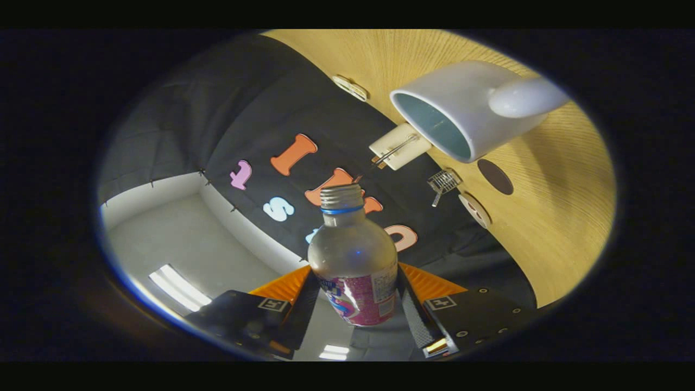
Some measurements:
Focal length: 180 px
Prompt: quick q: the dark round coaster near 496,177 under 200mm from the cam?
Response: no

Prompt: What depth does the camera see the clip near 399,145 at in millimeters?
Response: 490

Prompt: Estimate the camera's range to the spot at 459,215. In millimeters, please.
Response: 1080

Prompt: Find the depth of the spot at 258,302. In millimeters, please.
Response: 69

